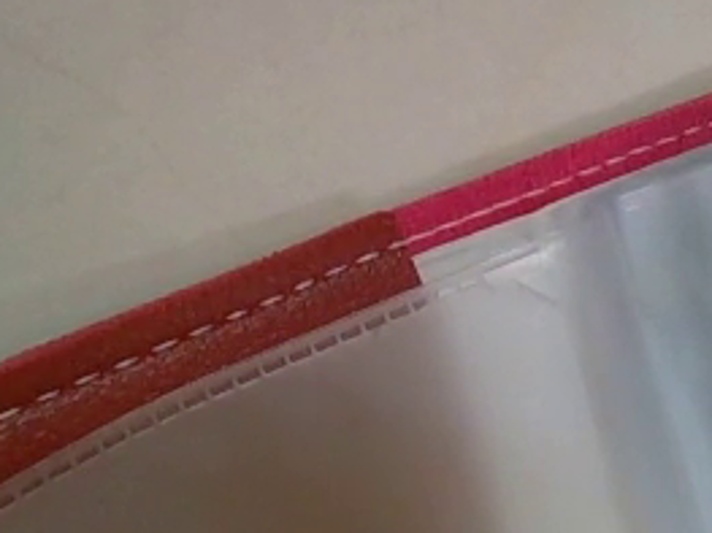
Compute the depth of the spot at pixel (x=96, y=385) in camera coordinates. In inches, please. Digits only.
3.2
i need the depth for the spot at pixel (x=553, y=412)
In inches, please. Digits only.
3.8
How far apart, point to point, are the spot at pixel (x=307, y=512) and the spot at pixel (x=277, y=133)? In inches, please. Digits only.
1.2
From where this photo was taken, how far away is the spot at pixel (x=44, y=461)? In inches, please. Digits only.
3.1
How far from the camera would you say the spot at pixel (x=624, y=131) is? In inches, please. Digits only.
3.9
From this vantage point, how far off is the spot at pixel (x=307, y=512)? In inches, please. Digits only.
3.4
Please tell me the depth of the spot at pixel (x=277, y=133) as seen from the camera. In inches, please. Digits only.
3.5
